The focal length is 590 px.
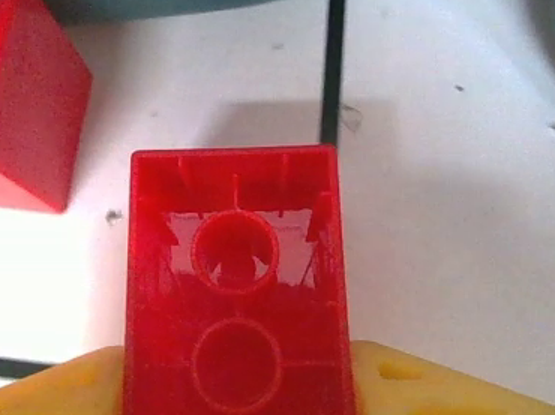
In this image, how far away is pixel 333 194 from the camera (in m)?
0.088

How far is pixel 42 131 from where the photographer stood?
0.336ft

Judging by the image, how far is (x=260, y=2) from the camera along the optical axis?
12.6 cm

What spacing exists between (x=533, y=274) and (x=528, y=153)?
0.077 ft

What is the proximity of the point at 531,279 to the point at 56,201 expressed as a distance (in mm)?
90

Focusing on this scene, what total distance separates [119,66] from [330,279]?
0.070 meters

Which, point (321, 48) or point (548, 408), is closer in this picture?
point (548, 408)

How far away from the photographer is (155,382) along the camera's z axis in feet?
0.270

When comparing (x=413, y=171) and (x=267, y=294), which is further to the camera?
(x=413, y=171)

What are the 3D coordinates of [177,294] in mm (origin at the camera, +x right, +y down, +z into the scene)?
(-15, 13, 90)

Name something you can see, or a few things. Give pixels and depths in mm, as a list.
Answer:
- long red lego (239, 319): 83 mm

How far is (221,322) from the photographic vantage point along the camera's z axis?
0.083 meters

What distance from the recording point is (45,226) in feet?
0.383

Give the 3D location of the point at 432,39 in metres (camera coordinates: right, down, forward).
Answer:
(0.033, -0.035, 0.125)

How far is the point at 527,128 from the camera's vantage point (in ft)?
0.395

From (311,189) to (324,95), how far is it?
3.3 centimetres

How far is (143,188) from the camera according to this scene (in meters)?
0.090
